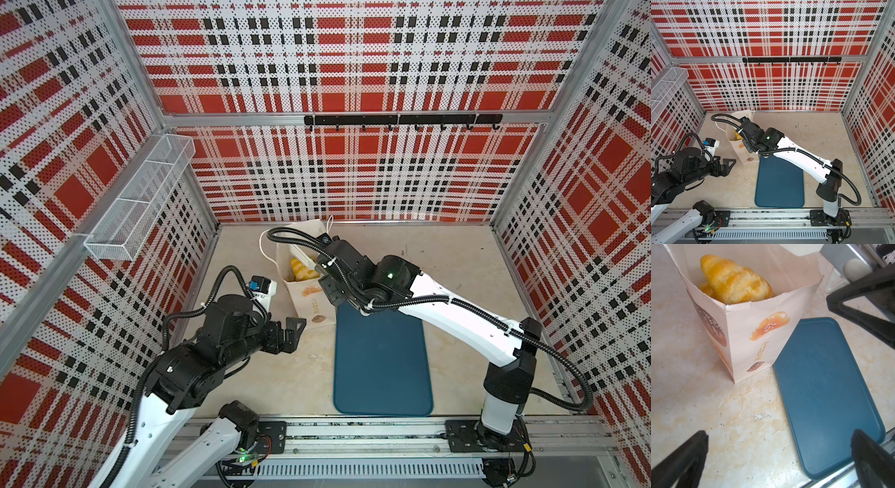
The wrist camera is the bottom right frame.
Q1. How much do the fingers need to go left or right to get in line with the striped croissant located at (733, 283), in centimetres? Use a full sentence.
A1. To line the gripper up with the striped croissant located at (733, 283), it needs to move 5.7 centimetres left.

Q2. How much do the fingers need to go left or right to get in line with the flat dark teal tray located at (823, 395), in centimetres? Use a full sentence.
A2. To line the gripper up with the flat dark teal tray located at (823, 395), it needs to move 12.2 centimetres right.

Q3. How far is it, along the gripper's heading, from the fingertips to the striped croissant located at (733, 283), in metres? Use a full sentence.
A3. The approach-axis offset between the TCP and the striped croissant located at (733, 283) is 0.146 metres.

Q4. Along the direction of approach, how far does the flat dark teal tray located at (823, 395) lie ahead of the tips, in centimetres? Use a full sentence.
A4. Only counting the approach direction, the flat dark teal tray located at (823, 395) is forward of the fingertip plane by 25.2 centimetres.

